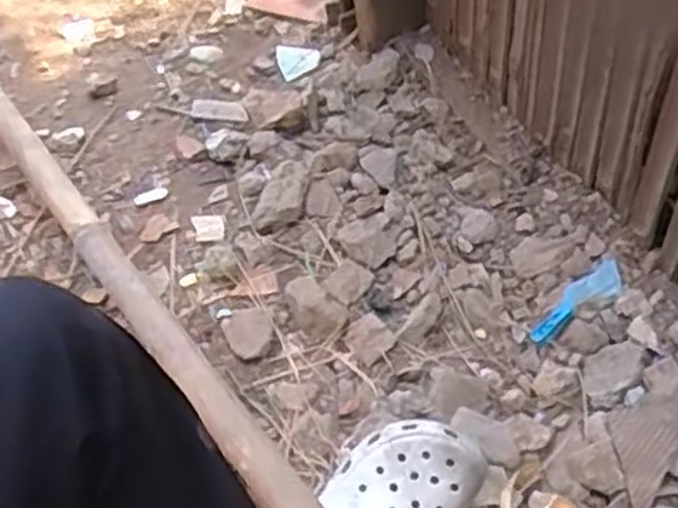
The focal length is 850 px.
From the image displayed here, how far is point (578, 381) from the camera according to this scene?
2.771ft

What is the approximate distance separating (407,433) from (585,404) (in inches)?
7.95

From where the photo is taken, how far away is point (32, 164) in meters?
1.039

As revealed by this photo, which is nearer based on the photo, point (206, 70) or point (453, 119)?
point (453, 119)

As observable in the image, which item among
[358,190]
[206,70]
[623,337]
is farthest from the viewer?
[206,70]

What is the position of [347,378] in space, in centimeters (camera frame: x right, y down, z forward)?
(0.9, 13.5, 91.0)

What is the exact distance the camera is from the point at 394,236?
99.2 centimetres

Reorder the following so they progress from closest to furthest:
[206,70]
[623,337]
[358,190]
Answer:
[623,337] → [358,190] → [206,70]

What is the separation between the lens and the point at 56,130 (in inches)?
45.60

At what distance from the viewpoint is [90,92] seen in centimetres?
120.2

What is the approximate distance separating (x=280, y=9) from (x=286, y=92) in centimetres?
19.4

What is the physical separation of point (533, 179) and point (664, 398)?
315 millimetres

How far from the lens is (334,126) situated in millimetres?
1118

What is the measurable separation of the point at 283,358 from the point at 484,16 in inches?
19.71

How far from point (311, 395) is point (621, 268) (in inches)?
14.09

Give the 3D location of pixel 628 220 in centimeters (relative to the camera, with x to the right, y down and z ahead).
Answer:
(31.4, -3.6, 92.8)

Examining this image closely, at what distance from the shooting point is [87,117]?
3.895 ft

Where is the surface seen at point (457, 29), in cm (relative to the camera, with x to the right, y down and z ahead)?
(15.6, -29.6, 113.7)

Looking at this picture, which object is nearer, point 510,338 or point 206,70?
point 510,338

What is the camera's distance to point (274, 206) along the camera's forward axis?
102.2cm

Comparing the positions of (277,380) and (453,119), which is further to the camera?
(453,119)

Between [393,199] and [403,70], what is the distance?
0.778ft

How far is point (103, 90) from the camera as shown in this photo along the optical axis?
3.945 ft
